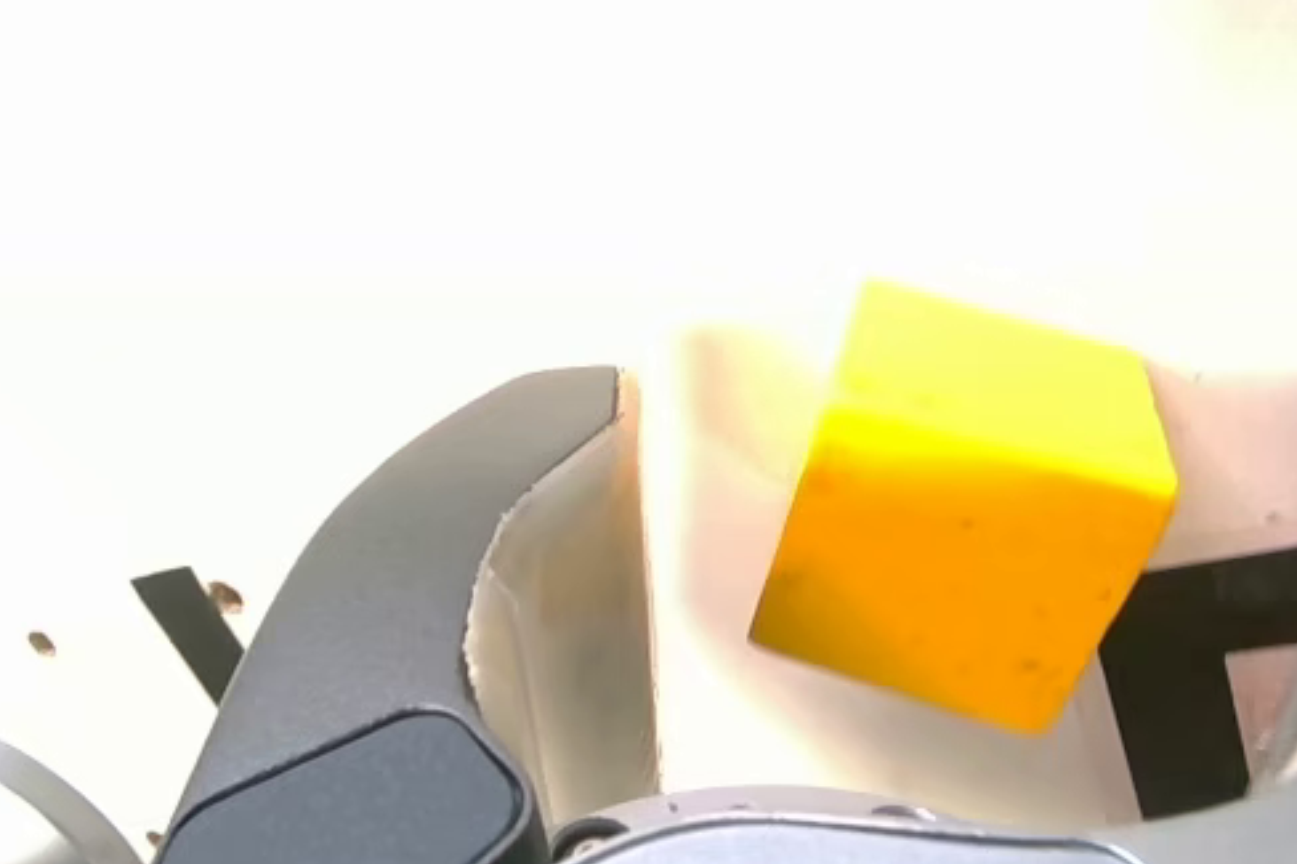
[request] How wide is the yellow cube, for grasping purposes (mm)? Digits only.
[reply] 40
